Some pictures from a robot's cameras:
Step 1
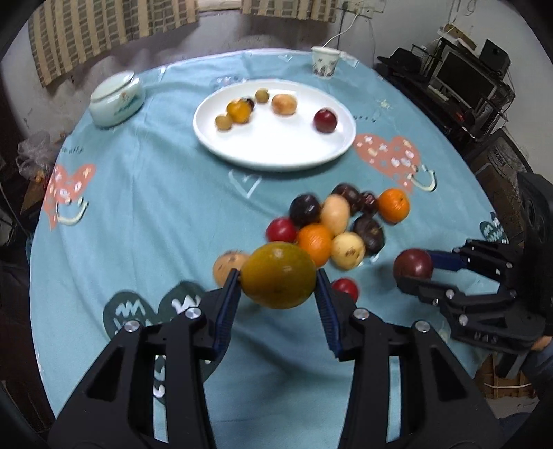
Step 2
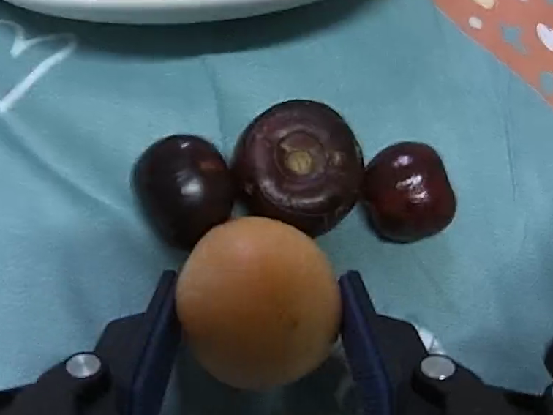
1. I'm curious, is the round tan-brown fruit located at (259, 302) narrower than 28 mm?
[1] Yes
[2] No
2
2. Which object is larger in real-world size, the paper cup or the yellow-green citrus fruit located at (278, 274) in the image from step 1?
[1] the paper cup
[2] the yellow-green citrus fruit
1
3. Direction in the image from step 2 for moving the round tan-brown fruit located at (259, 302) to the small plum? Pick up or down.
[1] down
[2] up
2
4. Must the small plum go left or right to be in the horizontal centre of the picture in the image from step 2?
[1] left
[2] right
2
